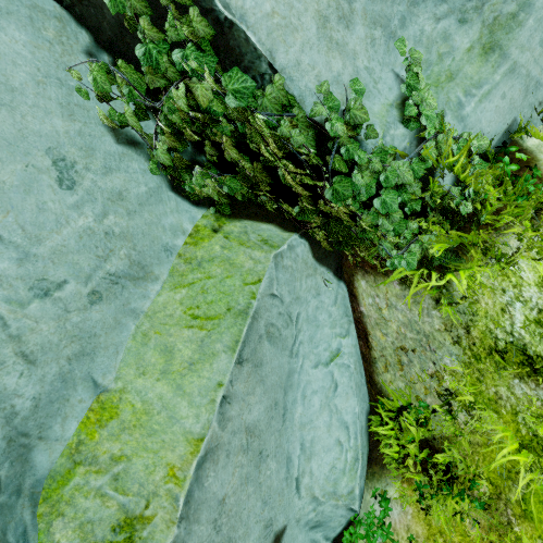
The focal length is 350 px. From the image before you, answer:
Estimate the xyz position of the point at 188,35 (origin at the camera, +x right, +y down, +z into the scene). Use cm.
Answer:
(-48, -139, 201)

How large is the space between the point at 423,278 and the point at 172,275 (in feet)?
6.51

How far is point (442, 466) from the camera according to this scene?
2797 millimetres

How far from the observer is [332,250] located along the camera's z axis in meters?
3.16

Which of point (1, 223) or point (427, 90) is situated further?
point (427, 90)

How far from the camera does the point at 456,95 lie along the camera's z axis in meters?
2.69

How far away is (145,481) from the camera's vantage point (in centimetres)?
207

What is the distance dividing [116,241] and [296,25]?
190cm

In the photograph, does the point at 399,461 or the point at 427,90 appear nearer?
the point at 427,90

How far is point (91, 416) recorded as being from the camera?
2250 mm

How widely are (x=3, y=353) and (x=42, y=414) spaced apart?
415mm

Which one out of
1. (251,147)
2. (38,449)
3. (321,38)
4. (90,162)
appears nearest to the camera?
(38,449)

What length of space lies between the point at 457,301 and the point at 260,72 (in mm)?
2219

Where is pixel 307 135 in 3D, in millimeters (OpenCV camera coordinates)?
(248, -924, 2304)

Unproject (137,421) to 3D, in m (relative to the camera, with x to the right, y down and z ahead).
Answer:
(-0.81, 0.91, 2.23)

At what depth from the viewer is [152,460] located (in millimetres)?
2124

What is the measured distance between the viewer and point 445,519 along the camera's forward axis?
272cm

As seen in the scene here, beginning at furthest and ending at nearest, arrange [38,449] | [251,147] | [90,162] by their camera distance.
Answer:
[251,147], [90,162], [38,449]

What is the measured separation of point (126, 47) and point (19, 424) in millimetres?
2559

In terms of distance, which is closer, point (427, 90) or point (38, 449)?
point (38, 449)

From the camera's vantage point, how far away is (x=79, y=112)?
8.05 feet

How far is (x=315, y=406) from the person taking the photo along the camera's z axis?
10.1 ft

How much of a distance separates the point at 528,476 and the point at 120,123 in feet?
12.5
